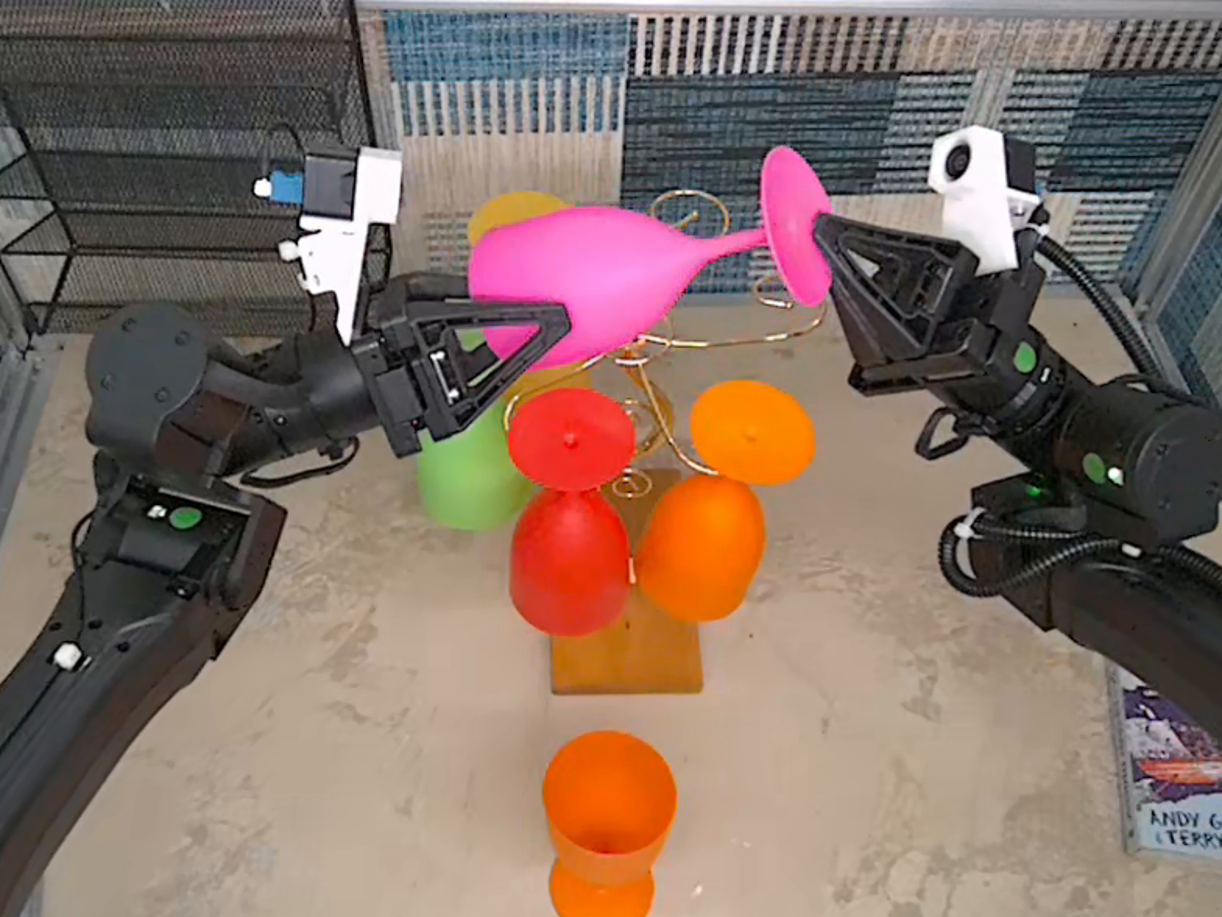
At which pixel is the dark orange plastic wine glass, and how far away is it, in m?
(610, 802), 0.796 m
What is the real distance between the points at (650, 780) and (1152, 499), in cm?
35.0
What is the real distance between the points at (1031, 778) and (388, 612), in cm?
52.9
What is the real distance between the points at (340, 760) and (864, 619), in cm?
45.1
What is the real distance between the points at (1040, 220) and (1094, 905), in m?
0.52
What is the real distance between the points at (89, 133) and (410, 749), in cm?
64.0
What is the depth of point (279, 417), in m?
0.58
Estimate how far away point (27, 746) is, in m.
0.48
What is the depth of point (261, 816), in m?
0.90
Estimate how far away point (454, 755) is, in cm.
92.4
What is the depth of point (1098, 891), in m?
0.86
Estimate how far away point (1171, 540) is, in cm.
55.8
